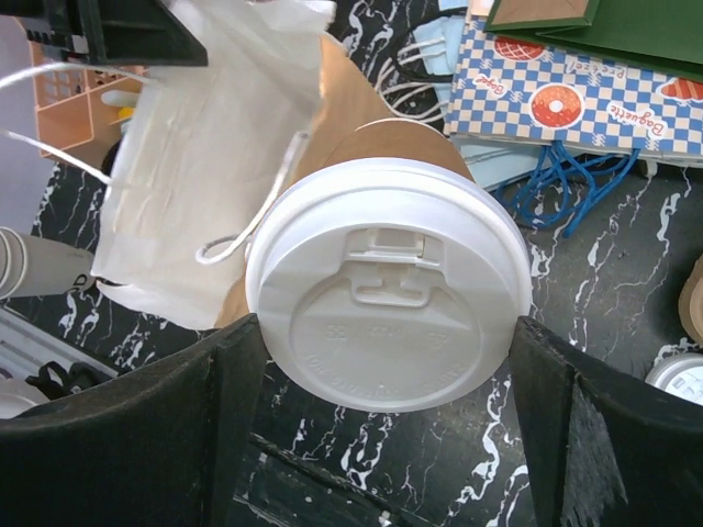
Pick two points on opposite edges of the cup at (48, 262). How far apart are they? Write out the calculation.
Physical span ≈ 7.1 cm
Edge pixels: (47, 239), (50, 294)
Apparent span = √((50 − 47)² + (294 − 239)²) = 55 px
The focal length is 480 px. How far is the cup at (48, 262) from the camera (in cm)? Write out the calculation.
Depth = focal length × physical span / apparent span = 480 × 7.1 / 55 = 62.0 cm
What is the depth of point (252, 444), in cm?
58.6
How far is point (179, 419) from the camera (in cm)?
8.9
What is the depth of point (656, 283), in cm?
49.2
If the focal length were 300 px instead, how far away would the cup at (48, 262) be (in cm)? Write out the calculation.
Depth = focal length × physical span / apparent span = 300 × 7.1 / 55 = 38.7 cm
